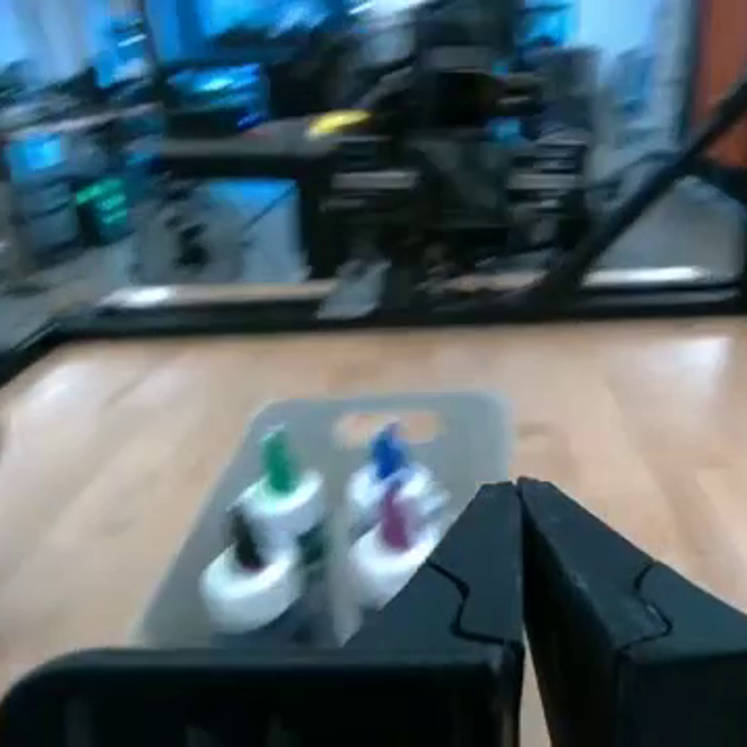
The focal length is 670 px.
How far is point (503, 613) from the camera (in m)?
0.064
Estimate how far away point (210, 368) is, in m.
0.632
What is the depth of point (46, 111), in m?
3.587
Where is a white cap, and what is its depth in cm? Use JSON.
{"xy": [250, 598], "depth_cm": 22.1}
